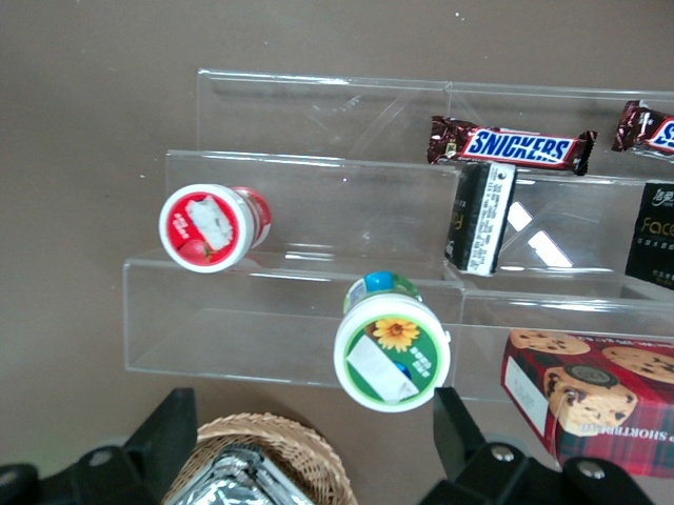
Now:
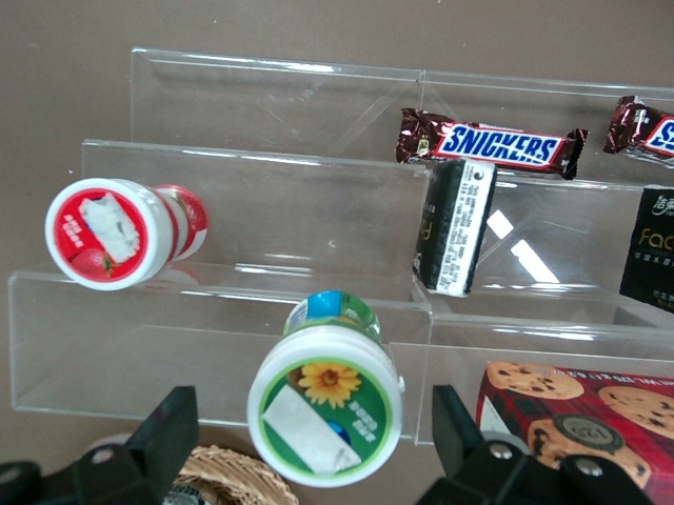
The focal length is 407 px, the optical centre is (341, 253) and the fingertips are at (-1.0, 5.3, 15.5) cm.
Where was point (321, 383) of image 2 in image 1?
[390, 333]
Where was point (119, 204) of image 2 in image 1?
[217, 204]
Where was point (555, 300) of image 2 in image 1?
[569, 280]
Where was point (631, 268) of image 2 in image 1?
[634, 252]
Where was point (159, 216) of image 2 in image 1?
[246, 213]
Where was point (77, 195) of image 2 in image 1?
[184, 197]
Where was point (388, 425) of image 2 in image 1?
[438, 365]
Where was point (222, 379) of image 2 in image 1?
[293, 344]
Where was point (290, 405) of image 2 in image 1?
[367, 350]
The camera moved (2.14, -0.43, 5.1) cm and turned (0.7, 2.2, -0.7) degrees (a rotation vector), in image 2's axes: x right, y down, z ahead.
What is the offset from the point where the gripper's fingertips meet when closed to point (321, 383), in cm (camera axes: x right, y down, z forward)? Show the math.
In image 1: (390, 333)
Lens distortion: small
Without the rotation = (390, 333) rotated by (-0.7, -2.2, 0.7) degrees = (373, 338)
Parallax in x = 373 - 321 = 52 px
Pixels from centre = 373 - 341 = 32 px
Depth = (focal length * move right - pixels from centre * move ahead) / parallax = (407 * 2.14 - 32 * 5.1) / 52 = (870.98 - 163.2) / 52 = 707.78 / 52 = 13.6 cm
Right of the camera = (x - centre x) * depth / focal length = (321 - 341) * 13.6 / 407 = -0.7 cm
Down from the camera = (y - centre y) * depth / focal length = (383 - 253) * 13.6 / 407 = 4.3 cm
Offset = (right, down, depth) - fingertips = (-0.7, 4.3, 13.6) - (-1.0, 5.3, 15.5) = (0.3, -1.0, -1.9) cm
Between the fingers? maybe
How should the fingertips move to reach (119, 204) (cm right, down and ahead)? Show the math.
In image 1: (217, 204)
Lens distortion: small
Without the rotation = (217, 204) rotated by (-0.7, -2.2, 0.7) degrees = (200, 207)
Parallax in x = 200 - 119 = 81 px
Pixels from centre = 200 - 341 = -141 px
Depth = (focal length * move right - pixels from centre * move ahead) / parallax = (407 * 2.14 - (-141) * 5.1) / 81 = (870.98 - (-719.1)) / 81 = 1590.08 / 81 = 19.6 cm
Right of the camera = (x - centre x) * depth / focal length = (119 - 341) * 19.6 / 407 = -10.7 cm
Down from the camera = (y - centre y) * depth / focal length = (204 - 253) * 19.6 / 407 = -2.4 cm
Offset = (right, down, depth) - fingertips = (-10.7, -2.4, 19.6) - (-1.0, 5.3, 15.5) = (-9.7, -7.7, 4.1) cm
Between the fingers? no
